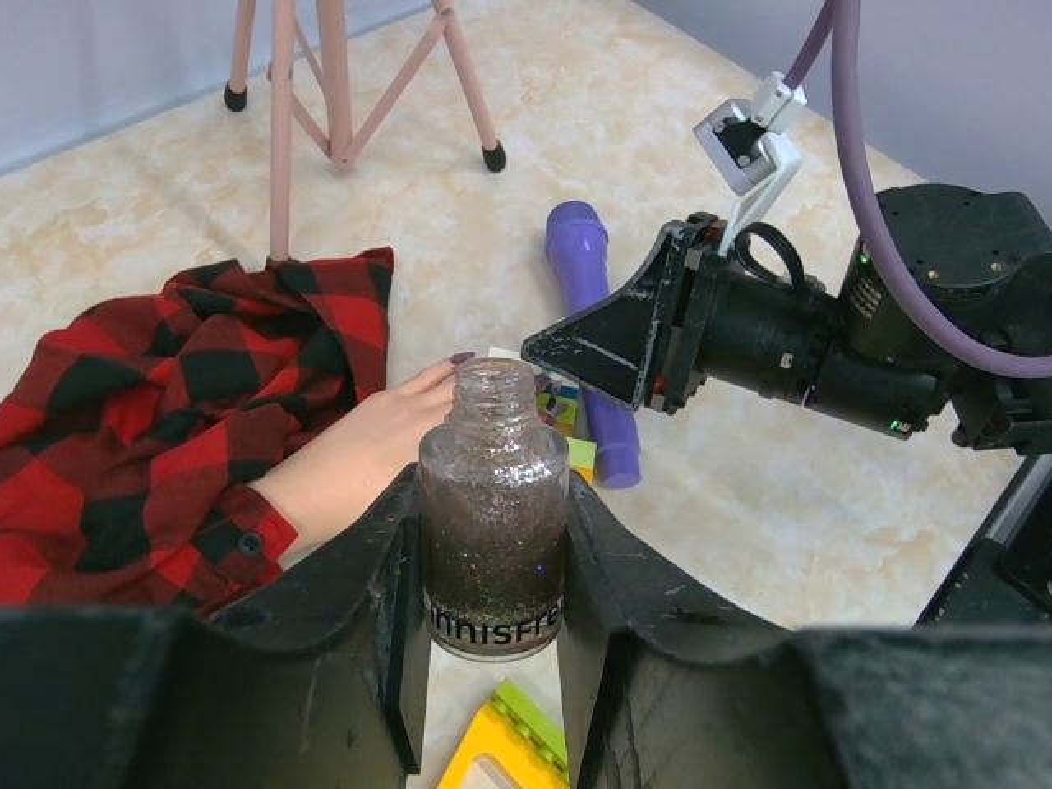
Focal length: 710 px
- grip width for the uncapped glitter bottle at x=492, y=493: 2.3 centimeters
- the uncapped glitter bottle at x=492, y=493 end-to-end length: 4.8 centimeters
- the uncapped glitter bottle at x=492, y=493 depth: 10.3 centimeters
